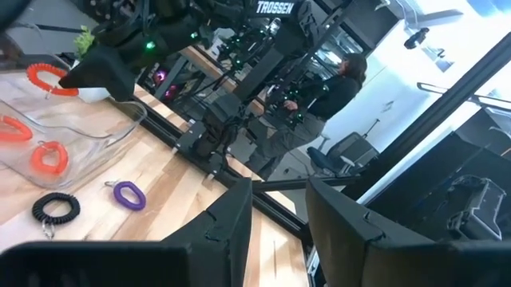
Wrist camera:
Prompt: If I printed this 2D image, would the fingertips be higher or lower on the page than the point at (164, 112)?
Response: Lower.

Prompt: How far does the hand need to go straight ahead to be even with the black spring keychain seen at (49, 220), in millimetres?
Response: 165 millimetres.

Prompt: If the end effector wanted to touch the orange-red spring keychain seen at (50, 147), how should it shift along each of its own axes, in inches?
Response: 12.8 inches left, then 3.1 inches down, then 10.5 inches forward.

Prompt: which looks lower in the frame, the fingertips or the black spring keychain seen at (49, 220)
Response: The black spring keychain seen at (49, 220).

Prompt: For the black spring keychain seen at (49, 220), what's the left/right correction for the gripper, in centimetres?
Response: 26.5 centimetres left.

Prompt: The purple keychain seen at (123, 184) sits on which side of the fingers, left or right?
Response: Left.

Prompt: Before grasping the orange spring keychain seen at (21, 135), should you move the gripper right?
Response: No.

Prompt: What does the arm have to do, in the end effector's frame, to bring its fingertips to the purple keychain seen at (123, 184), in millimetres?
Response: 235 millimetres left, then 152 millimetres down, then 285 millimetres forward.

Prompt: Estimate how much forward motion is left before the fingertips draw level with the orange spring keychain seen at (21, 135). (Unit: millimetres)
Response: 259 millimetres.

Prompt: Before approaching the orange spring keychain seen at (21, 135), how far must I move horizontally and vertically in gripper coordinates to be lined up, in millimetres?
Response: 355 millimetres left, then 58 millimetres down.

